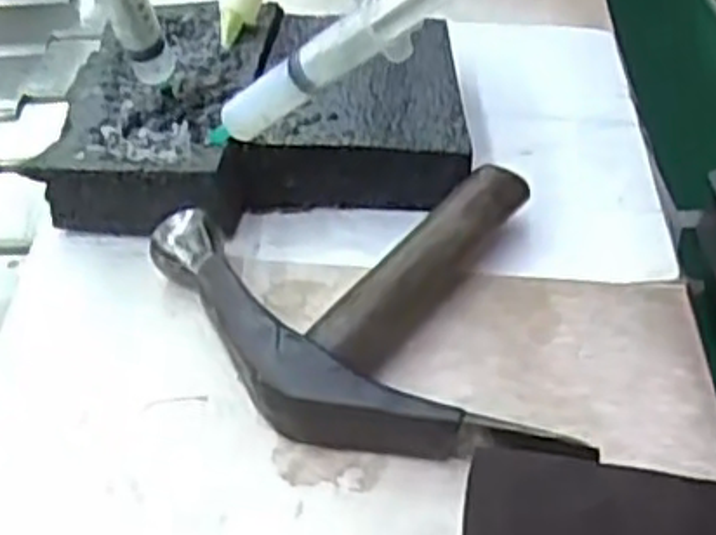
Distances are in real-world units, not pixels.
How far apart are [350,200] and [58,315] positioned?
126mm

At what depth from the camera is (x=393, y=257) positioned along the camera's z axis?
0.360 meters

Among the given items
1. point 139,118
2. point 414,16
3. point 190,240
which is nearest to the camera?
point 414,16

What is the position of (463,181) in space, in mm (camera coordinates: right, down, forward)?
(39, -32, 385)

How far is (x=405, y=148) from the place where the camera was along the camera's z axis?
15.14 inches

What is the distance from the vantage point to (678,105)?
4.732 ft

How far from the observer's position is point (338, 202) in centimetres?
40.1

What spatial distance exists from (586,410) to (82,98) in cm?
23.8

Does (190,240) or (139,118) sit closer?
(190,240)

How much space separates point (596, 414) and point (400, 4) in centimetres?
14.4

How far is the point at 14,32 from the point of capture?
0.630 metres

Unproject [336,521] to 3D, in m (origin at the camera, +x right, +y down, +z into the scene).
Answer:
(-0.007, 0.077, 0.307)

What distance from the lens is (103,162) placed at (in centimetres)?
38.3

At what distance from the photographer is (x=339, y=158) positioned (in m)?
0.388

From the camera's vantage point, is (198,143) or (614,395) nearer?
(614,395)

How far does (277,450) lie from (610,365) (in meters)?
0.114

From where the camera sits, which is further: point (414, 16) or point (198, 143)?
point (198, 143)

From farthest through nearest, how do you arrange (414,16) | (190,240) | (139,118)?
(139,118) → (190,240) → (414,16)

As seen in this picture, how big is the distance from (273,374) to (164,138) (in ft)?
0.422

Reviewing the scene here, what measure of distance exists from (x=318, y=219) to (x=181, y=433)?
0.363 ft

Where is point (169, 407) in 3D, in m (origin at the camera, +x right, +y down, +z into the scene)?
(-0.063, 0.047, 0.339)

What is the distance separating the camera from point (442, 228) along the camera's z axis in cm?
36.1

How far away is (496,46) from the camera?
0.479m
